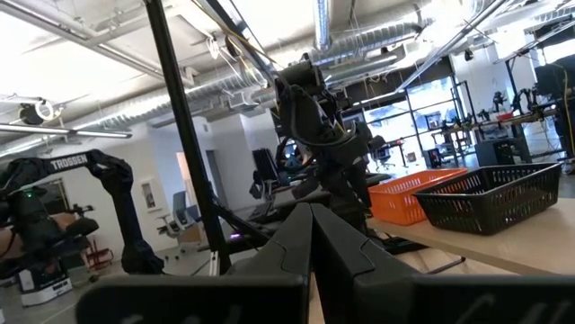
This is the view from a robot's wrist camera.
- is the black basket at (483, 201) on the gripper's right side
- Yep
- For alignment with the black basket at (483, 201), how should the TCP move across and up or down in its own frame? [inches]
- 8.4in right, 3.9in down
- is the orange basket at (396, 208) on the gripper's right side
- Yep
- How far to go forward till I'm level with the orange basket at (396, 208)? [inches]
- Approximately 12.4in
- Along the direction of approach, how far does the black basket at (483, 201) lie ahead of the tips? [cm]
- Approximately 19.5cm
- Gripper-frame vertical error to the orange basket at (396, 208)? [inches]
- 6.9in down
